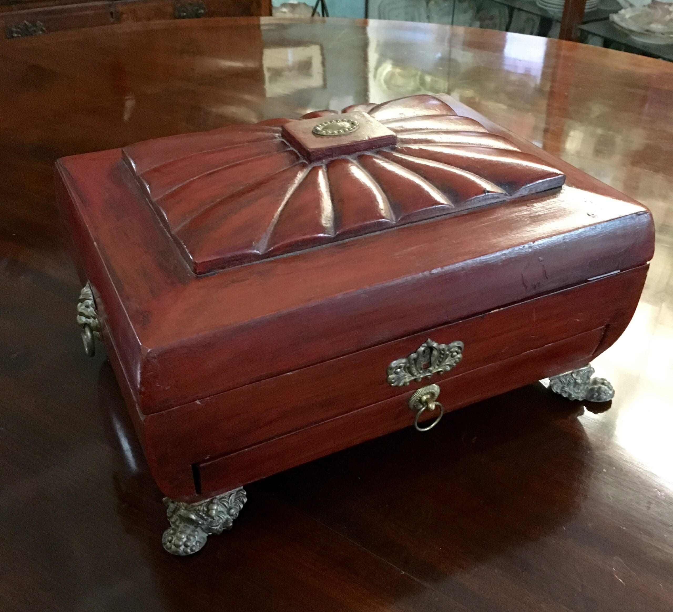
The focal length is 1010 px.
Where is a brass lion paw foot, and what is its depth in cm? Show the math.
Pixel: (200, 520)
Opposite edges: (162, 542), (245, 495)
Span in pixels = sqrt((245 - 162)^2 + (542 - 495)^2) = 95 px
Actual span ≈ 4.8 cm
Distance = focal length * actual span / span in pixels = 1010 * 4.8 / 95 = 51.0 cm
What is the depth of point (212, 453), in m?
0.490
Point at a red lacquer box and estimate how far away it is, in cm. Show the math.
Pixel: (339, 285)
Opposite edges: (85, 325), (650, 233)
Span in pixels = sqrt((650 - 85)^2 + (325 - 233)^2) = 572 px
Actual span ≈ 29.2 cm
Distance = focal length * actual span / span in pixels = 1010 * 29.2 / 572 = 51.6 cm
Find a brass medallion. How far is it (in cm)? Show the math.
Pixel: (336, 127)
Opposite edges: (311, 130), (358, 124)
Span in pixels = sqrt((358 - 311)^2 + (130 - 124)^2) = 47 px
Actual span ≈ 2.7 cm
Distance = focal length * actual span / span in pixels = 1010 * 2.7 / 47 = 58.0 cm
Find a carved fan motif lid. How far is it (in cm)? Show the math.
Pixel: (325, 179)
Opposite edges: (150, 196), (557, 169)
Span in pixels = sqrt((557 - 150)^2 + (196 - 169)^2) = 408 px
Actual span ≈ 21.8 cm
Distance = focal length * actual span / span in pixels = 1010 * 21.8 / 408 = 54.0 cm
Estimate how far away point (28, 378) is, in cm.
59.3
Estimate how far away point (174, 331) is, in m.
0.454
